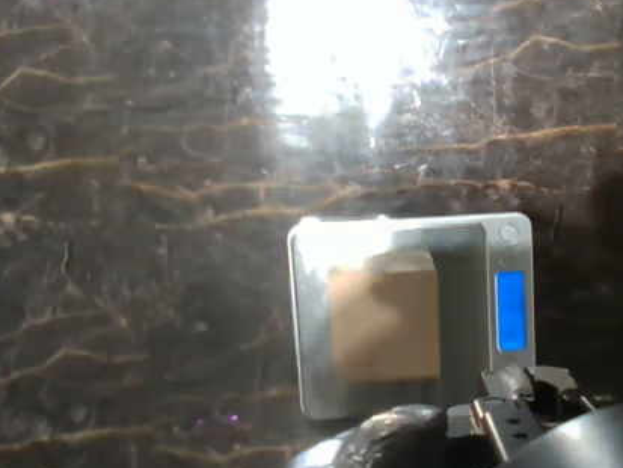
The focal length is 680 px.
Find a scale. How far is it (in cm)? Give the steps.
Location: (475, 245)
Edges: (295, 319), (533, 313)
Size in pixels = sqrt((533 - 295)**2 + (319 - 313)**2) = 238 px
True size ~ 12.7 cm
Distance = focal length * true size / size in pixels = 680 * 12.7 / 238 = 36.3 cm
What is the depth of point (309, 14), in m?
0.343
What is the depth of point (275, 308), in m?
0.366
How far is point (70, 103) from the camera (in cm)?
34.5
